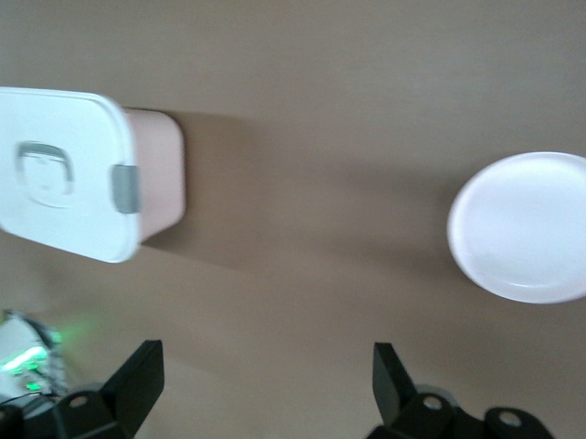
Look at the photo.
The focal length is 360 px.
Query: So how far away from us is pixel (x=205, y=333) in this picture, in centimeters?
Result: 70.1 cm
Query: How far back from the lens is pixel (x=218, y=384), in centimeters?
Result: 72.2 cm
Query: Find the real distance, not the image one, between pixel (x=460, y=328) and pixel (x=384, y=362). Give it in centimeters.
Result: 43.7 cm
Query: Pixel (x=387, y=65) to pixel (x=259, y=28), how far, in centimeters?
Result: 19.3 cm
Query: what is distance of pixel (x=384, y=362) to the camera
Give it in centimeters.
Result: 12.9 cm
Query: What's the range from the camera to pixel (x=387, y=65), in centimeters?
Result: 45.8 cm
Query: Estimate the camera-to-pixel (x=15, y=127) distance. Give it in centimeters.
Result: 53.8 cm
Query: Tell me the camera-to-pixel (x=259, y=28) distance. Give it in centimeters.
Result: 51.2 cm
